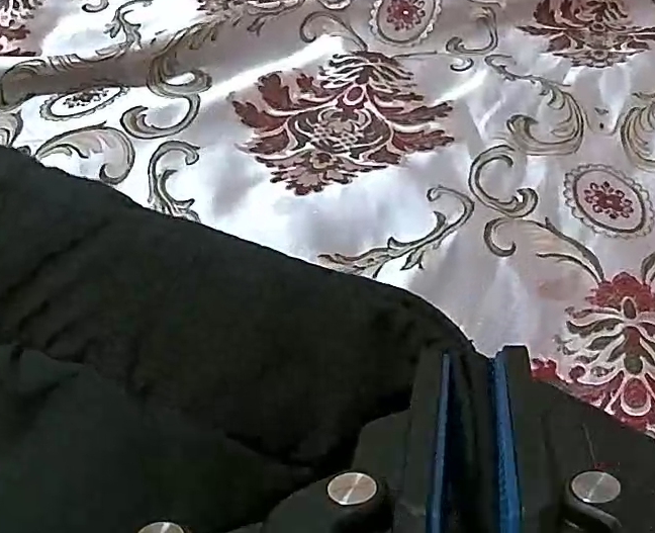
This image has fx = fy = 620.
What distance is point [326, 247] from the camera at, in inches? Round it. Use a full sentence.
Along the camera's viewing axis, point [326, 247] is 14 in out.
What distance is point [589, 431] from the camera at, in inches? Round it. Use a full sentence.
Along the camera's viewing axis, point [589, 431] is 3 in out.
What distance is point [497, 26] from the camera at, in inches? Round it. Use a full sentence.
Along the camera's viewing axis, point [497, 26] is 22 in out.
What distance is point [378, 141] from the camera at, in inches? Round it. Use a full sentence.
Along the camera's viewing axis, point [378, 141] is 17 in out.
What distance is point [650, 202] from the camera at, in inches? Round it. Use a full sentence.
Along the camera's viewing axis, point [650, 202] is 15 in out.
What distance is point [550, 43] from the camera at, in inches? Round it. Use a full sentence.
Along the camera's viewing axis, point [550, 43] is 21 in out.
